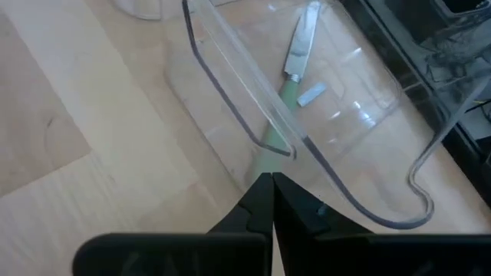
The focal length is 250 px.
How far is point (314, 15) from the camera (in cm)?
26.6
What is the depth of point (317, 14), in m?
0.267
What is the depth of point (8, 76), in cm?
14.7
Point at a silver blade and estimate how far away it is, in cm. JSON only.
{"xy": [299, 52], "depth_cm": 23.9}
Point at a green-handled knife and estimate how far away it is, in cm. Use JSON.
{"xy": [265, 164], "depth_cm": 18.7}
